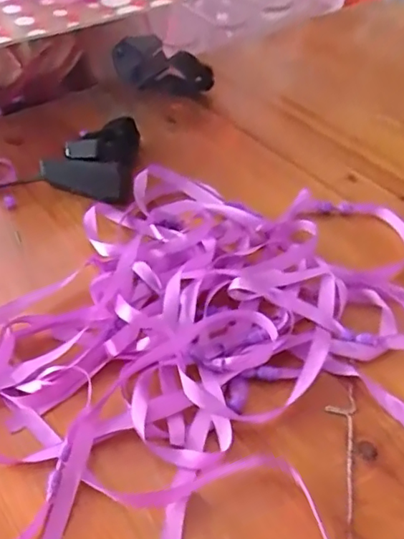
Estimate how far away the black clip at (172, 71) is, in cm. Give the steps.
Opposite edges: (111, 57), (213, 71)
Actual span ≈ 10.4 cm
Apparent span = √((213 − 111)² + (71 − 57)²) = 103 px
Focal length ≈ 530 px
Depth = focal length × actual span ÷ apparent span = 530 × 10.4 ÷ 103 = 53.5 cm
